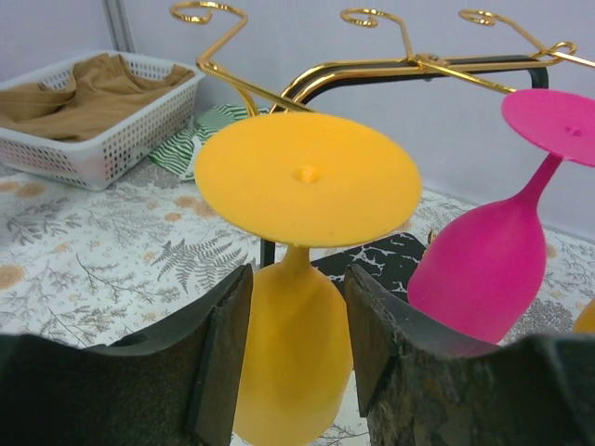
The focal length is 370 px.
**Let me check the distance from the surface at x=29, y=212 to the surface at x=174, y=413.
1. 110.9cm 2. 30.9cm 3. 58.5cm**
3.

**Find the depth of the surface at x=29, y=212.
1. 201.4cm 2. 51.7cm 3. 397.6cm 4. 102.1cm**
2.

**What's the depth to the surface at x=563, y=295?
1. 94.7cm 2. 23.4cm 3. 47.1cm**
3.

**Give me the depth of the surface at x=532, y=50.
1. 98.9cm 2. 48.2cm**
2.

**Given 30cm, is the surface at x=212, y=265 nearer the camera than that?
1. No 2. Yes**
1.

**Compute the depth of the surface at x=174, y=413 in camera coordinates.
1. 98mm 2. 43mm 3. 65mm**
3.

